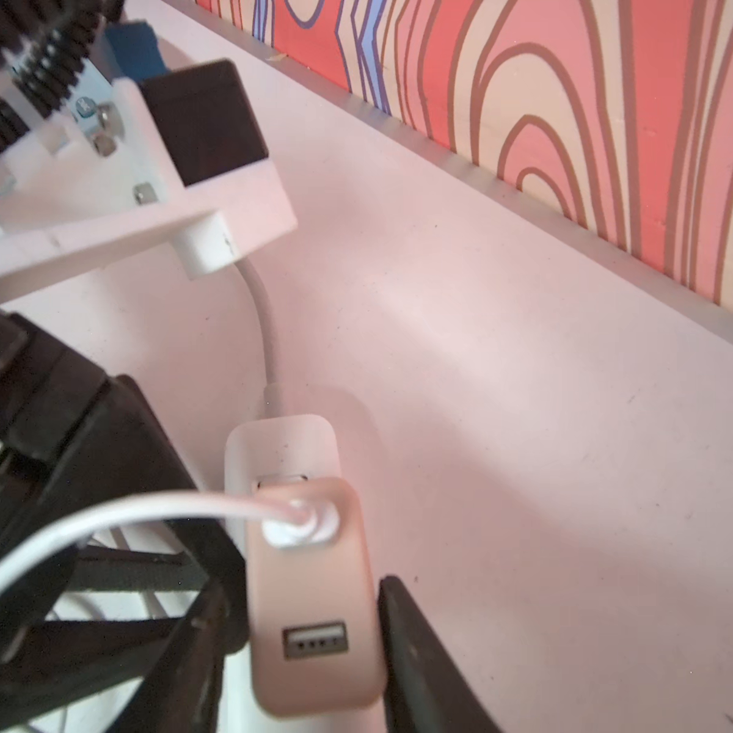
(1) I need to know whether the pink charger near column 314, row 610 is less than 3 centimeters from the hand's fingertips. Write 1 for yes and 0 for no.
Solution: 1
